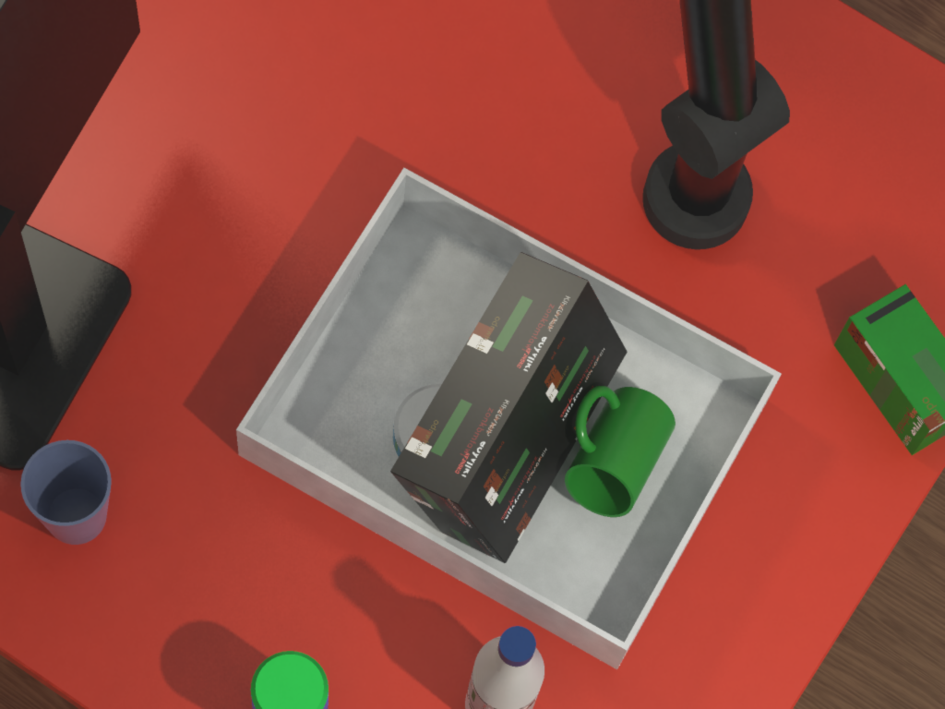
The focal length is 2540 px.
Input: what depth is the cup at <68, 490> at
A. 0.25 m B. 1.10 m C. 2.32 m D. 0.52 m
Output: C
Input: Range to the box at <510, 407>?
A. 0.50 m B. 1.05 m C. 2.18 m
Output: C
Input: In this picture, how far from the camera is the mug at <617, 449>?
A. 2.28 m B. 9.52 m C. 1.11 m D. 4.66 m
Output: A
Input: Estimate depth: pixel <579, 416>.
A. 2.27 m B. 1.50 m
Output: A
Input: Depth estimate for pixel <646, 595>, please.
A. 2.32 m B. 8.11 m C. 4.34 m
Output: A
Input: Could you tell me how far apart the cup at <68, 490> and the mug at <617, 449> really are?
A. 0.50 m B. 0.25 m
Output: A
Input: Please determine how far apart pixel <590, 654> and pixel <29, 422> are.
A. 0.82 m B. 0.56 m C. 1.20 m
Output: B
